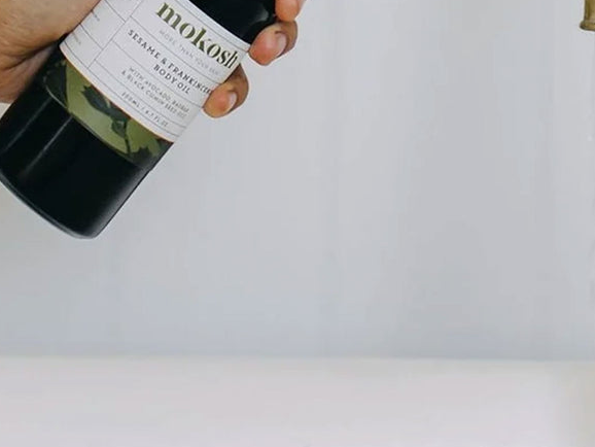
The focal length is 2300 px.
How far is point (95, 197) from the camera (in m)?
0.830
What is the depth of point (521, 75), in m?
1.037
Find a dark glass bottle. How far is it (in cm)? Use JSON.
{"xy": [149, 54], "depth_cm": 80.8}
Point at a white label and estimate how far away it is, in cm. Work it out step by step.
Pixel: (153, 52)
Edges: (97, 5), (206, 96)
Apparent span = √((206 - 97)² + (96 - 5)²) = 142 px
True span ≈ 5.0 cm
Distance = focal length × true span / apparent span = 2300 × 5.0 / 142 = 81.0 cm
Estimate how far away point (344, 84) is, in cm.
103.6
